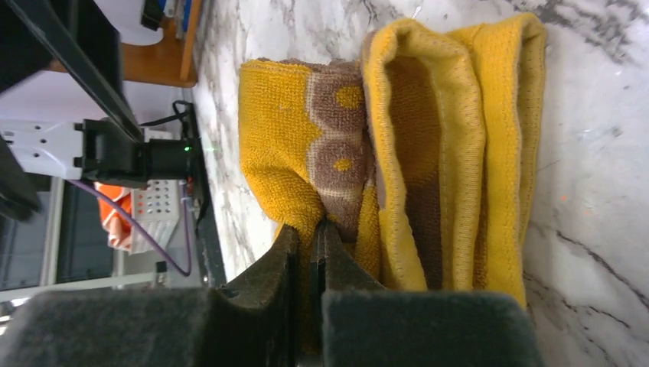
Where along the depth axis is pixel (381, 342), counting from the camera?
Options: 30 mm | 16 mm
30 mm
I need to know which is nearer the camera, pixel (622, 225) or pixel (87, 170).
Options: pixel (622, 225) | pixel (87, 170)
pixel (622, 225)
Nearer to camera: pixel (132, 299), or pixel (523, 221)?
Options: pixel (523, 221) | pixel (132, 299)
pixel (132, 299)
distance from pixel (622, 225) to pixel (523, 221)?
Options: 34 mm | 53 mm | 22 mm
22 mm
